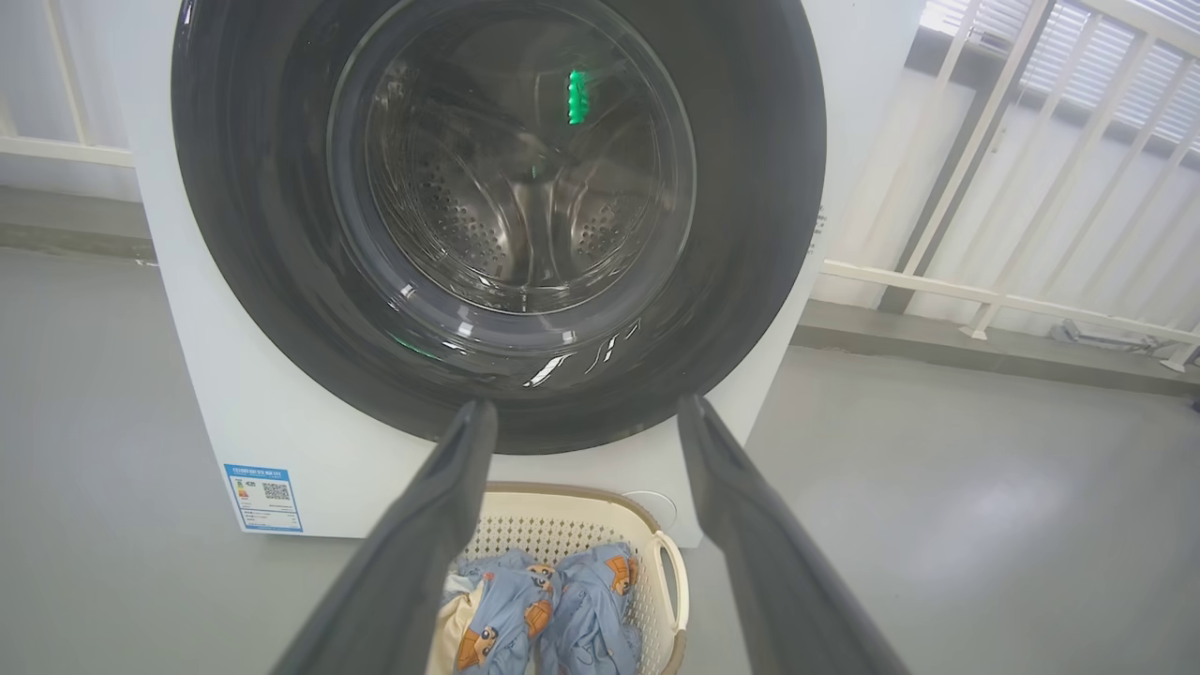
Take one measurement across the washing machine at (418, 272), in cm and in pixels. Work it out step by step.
Real span ≈ 60.9 cm
Edges: (162, 272), (817, 272)
Span in the image = 817 - 162 = 655 px
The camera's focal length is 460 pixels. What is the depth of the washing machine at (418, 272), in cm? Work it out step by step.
Depth = focal length · real span / span in the image = 460 · 60.9 / 655 = 42.8 cm
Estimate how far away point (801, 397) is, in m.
1.176
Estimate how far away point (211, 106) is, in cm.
31.0
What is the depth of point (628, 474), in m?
0.573
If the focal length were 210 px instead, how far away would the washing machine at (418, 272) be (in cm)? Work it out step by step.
Depth = focal length · real span / span in the image = 210 · 60.9 / 655 = 19.5 cm
